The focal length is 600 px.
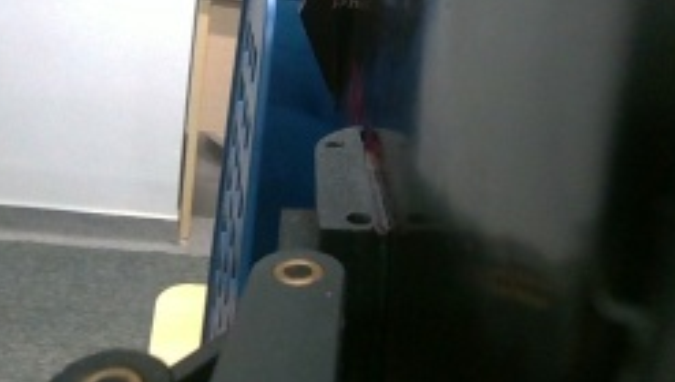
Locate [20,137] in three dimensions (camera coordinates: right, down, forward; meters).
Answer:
(-0.777, -0.131, 1.418)

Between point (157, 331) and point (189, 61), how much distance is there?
108.1 centimetres

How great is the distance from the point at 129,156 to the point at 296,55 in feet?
4.674

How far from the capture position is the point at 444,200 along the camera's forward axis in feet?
0.249

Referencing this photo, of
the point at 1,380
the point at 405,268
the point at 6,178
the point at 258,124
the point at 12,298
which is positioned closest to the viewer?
the point at 405,268

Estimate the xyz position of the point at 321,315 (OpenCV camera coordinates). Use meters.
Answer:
(-0.002, 0.014, 0.068)

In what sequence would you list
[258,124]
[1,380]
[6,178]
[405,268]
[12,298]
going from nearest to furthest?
[405,268] → [258,124] → [1,380] → [12,298] → [6,178]

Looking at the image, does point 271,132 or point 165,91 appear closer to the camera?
point 271,132

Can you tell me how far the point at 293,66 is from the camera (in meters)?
0.162

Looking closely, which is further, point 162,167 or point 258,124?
point 162,167

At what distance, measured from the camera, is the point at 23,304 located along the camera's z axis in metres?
1.312

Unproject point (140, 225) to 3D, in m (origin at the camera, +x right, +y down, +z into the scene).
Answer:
(-0.526, 0.089, 1.577)

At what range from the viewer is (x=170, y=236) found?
160.8 cm

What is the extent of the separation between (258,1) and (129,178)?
1440mm

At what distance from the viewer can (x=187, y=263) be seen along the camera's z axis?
156.4 centimetres

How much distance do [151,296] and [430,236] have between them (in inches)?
56.83

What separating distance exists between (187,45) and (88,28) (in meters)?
0.225

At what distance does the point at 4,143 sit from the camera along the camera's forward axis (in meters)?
1.418

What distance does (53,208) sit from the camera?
1515 mm

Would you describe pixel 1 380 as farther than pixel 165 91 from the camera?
No

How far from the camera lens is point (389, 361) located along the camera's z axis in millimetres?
90

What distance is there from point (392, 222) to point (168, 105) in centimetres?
143.5

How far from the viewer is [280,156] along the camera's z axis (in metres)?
0.168
